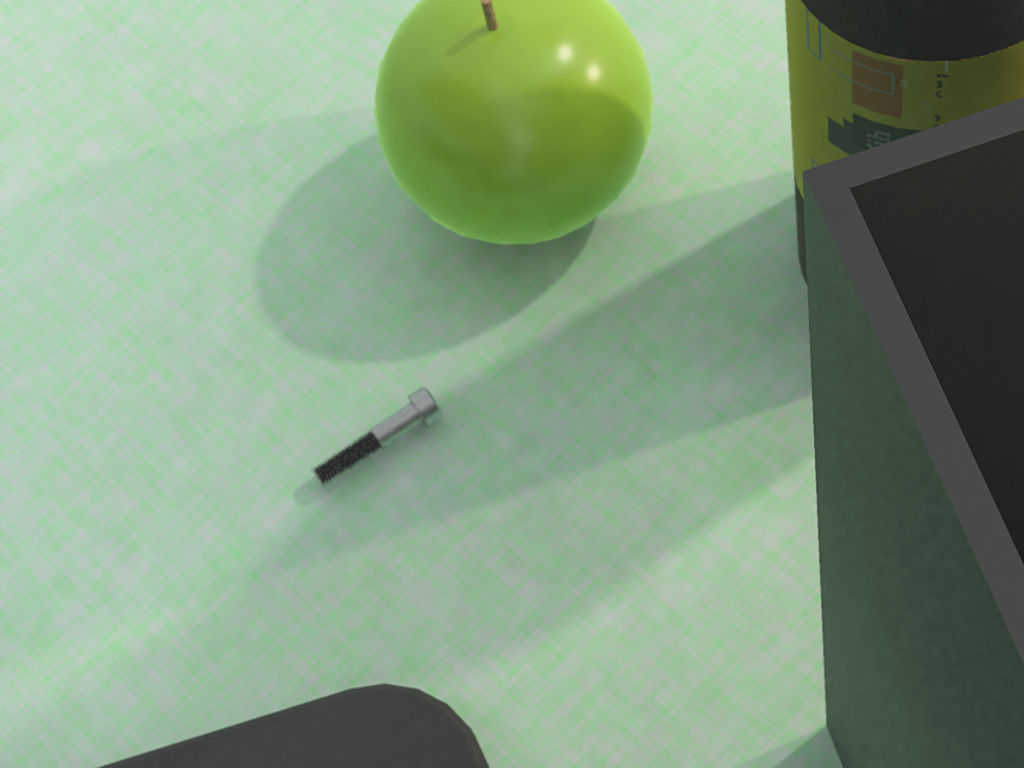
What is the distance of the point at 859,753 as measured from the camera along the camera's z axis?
383 millimetres

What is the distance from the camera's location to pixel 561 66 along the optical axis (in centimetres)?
45.0

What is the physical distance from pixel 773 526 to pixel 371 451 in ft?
0.324

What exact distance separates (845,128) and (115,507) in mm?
203

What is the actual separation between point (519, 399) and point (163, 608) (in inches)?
3.91

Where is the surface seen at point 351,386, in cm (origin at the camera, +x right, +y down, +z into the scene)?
(-4.0, 0.1, 48.8)

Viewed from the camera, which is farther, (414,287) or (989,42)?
(414,287)

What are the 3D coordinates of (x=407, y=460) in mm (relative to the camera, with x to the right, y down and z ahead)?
(-25, 19, 476)

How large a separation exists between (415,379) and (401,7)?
117 mm

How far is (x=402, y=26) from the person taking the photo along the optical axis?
470 mm

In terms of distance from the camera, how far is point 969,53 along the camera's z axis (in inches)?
14.37

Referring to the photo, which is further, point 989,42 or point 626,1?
point 626,1

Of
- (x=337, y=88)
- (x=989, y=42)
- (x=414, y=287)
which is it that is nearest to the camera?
(x=989, y=42)

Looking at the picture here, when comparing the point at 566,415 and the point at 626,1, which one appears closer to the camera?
the point at 566,415

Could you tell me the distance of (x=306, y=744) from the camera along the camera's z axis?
435 millimetres

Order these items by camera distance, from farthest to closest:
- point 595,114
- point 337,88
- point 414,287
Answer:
point 337,88 → point 414,287 → point 595,114

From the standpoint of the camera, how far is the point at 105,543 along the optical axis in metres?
0.478

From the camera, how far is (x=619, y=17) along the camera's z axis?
0.470 m

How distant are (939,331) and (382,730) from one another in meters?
0.202

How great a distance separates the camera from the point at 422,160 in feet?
1.507

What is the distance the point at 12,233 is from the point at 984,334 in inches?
12.63

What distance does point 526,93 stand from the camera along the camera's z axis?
0.448 metres

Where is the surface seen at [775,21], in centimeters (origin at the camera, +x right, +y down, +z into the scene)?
(7.0, -9.6, 51.9)
